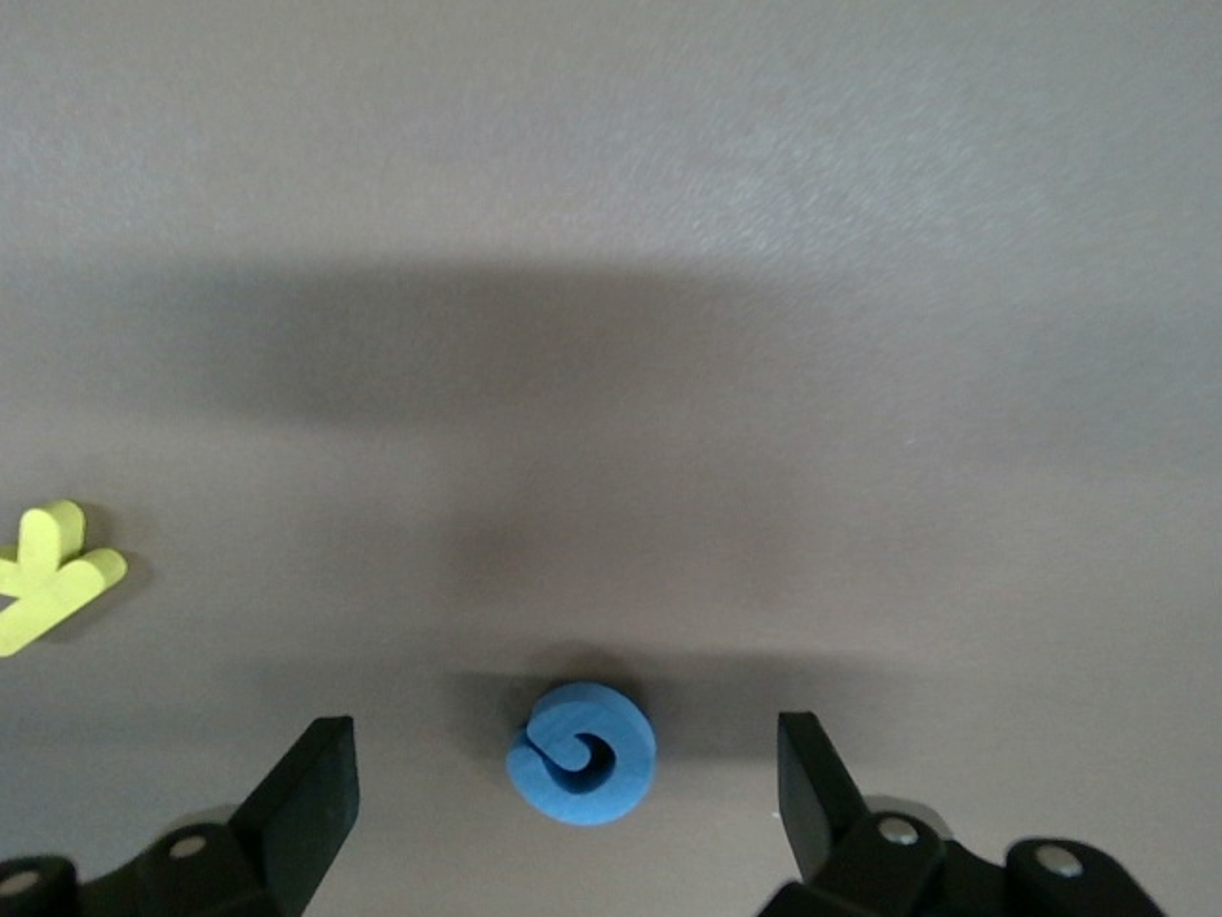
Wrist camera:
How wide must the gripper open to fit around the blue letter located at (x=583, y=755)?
1.2 in.
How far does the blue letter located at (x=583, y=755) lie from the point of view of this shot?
6.4 in.
